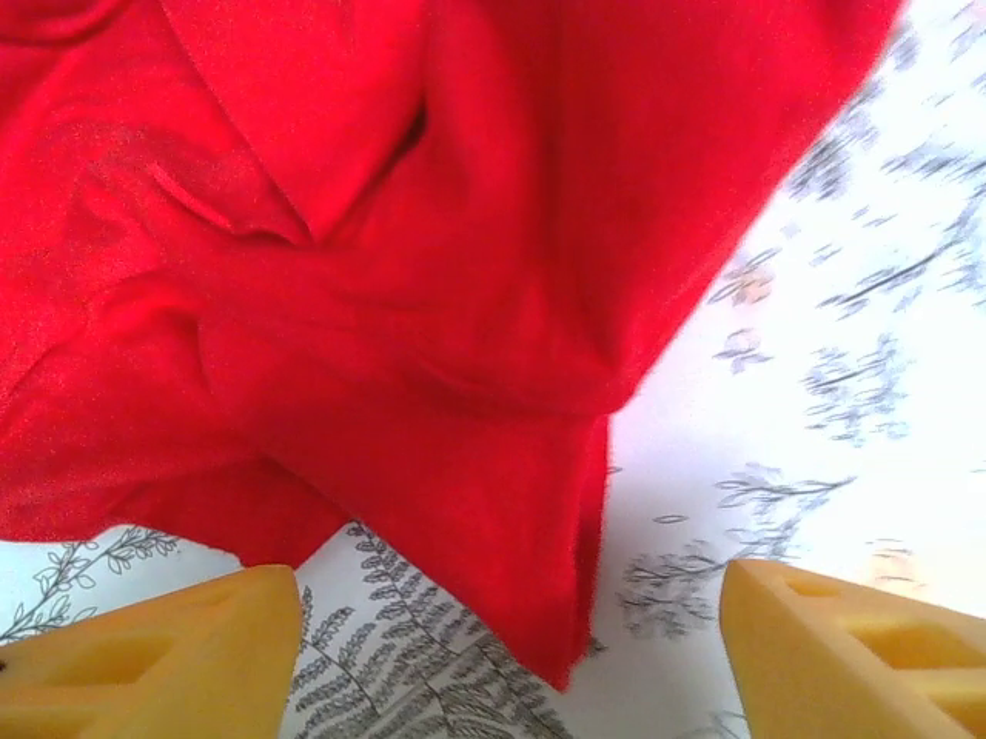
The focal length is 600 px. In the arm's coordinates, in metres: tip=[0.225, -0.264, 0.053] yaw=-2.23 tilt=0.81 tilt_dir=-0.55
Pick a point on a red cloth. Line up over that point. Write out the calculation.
Red cloth: pixel (313, 280)
Spot straight below the gripper: (523, 589)
Error right in the image ≈ -0.045 m
Error up in the image ≈ 0.066 m
Image right, in the arm's axes = (cos(yaw), sin(yaw)) = (cos(-2.23), sin(-2.23)) = (-0.612, -0.790)
Image up, in the arm's axes = (-sin(yaw), cos(yaw)) = (0.790, -0.612)
Move = error right * image right + error up * image up = -0.045 * (-0.612, -0.790) + 0.066 * (0.790, -0.612) = (0.080, -0.005) m
Goal = tip + move = (0.225, -0.264) + (0.080, -0.005) = (0.305, -0.269) m
Length of the move = sqrt(0.080^2 + (-0.005)^2) = 0.080 m
Lined up to begin with (within 0.02 m)? 0.080 >= 0.02, so no
